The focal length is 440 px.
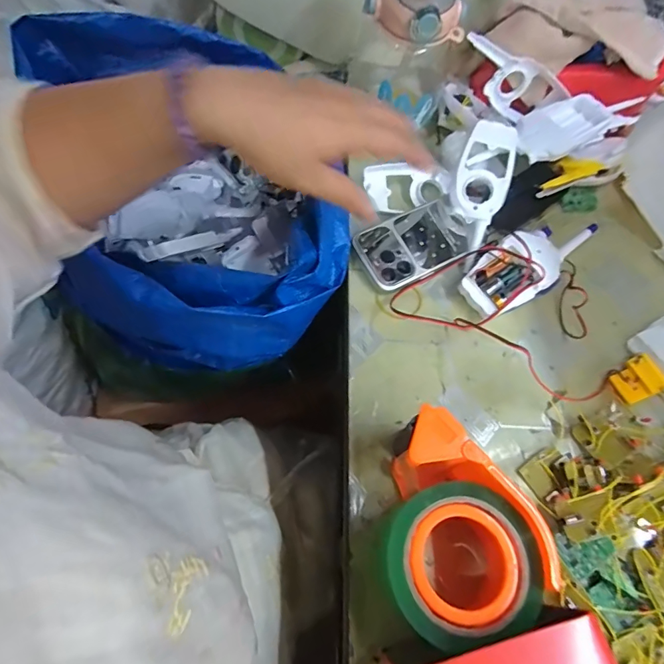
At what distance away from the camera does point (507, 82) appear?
509 mm

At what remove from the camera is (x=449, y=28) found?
0.441m

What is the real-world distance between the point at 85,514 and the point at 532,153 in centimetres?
51.2

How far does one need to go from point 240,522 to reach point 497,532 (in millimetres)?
213

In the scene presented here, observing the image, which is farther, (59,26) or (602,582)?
(59,26)

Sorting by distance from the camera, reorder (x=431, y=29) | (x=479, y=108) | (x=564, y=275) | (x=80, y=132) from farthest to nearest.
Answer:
(x=479, y=108)
(x=564, y=275)
(x=431, y=29)
(x=80, y=132)

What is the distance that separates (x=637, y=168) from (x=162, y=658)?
0.558m

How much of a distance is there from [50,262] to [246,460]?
0.264 m

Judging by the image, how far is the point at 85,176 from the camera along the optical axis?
0.961 feet

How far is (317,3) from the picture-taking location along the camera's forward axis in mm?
567

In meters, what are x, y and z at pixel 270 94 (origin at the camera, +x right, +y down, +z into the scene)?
(-0.035, -0.137, 0.255)

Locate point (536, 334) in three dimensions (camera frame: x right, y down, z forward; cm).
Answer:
(20.8, 0.3, 44.9)

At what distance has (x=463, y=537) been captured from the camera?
1.165 feet

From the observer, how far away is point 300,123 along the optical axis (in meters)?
0.264

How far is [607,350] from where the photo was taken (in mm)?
434

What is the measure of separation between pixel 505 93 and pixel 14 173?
504 millimetres

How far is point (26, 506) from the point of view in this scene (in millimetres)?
202

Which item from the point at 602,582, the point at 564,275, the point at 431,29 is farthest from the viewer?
the point at 564,275

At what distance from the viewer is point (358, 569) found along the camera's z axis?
34.0cm

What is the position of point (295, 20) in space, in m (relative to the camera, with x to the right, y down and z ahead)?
(-0.049, -0.417, 0.593)

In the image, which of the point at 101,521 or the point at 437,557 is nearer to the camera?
the point at 101,521

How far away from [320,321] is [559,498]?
47.1 cm

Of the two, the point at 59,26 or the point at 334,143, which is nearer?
the point at 334,143
